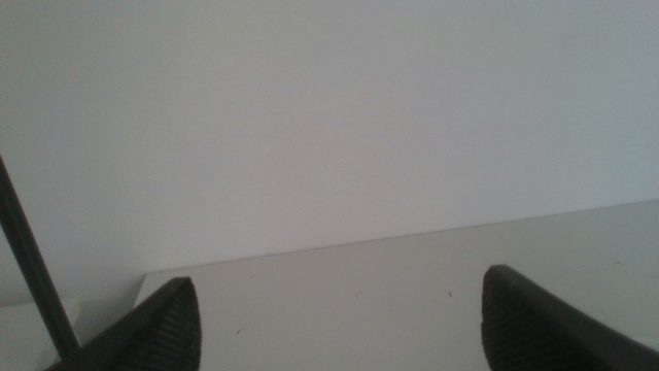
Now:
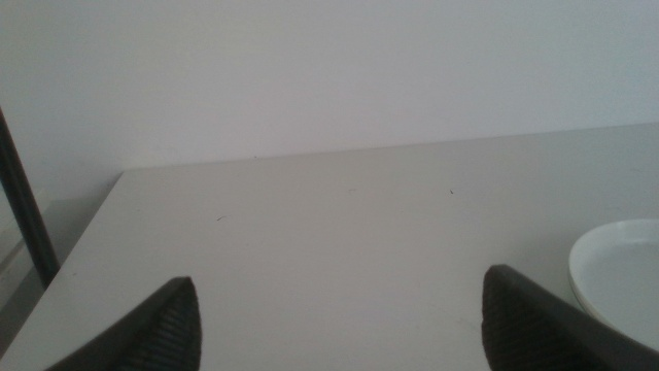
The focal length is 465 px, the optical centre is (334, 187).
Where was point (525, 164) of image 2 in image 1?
[520, 253]
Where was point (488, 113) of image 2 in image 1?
[483, 200]
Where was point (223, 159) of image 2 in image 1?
[238, 256]
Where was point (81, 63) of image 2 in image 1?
[105, 185]
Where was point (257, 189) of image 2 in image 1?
[272, 292]
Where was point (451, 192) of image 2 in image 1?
[452, 291]
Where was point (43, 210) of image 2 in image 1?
[73, 315]
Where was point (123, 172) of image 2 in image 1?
[146, 274]
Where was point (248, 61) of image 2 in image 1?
[258, 171]
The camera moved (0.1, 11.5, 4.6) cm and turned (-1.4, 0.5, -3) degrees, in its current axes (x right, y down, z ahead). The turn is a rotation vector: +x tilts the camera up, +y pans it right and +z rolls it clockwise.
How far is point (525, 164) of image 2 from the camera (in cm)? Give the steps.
Same point in image 1: (520, 253)
Lens distortion: small
Without the rotation = (520, 253) rotated by (1.4, -0.5, 3) degrees = (511, 251)
Disparity in y = 251 - 164 = 87 px
Pixels from centre = 251 - 187 = 64 px
Depth = (focal length * move down - pixels from centre * move ahead) / disparity = (465 * 11.5 - 64 * 4.6) / 87 = (5347.5 - 294.4) / 87 = 5053.1 / 87 = 58.1 cm
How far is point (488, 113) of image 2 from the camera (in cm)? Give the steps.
Same point in image 1: (483, 200)
Lens distortion: small
Without the rotation = (483, 200) rotated by (1.4, -0.5, 3) degrees = (478, 196)
Disparity in y = 196 - 113 = 83 px
Pixels from centre = 196 - 187 = 9 px
Depth = (focal length * move down - pixels from centre * move ahead) / disparity = (465 * 11.5 - 9 * 4.6) / 83 = (5347.5 - 41.4) / 83 = 5306.1 / 83 = 63.9 cm
